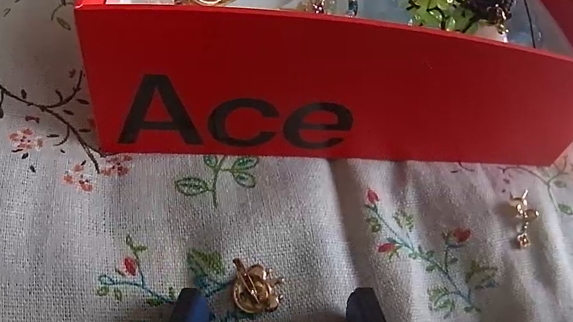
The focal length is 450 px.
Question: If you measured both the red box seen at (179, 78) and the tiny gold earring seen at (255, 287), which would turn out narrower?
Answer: tiny gold earring

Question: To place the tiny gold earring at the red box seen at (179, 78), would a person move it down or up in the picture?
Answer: up

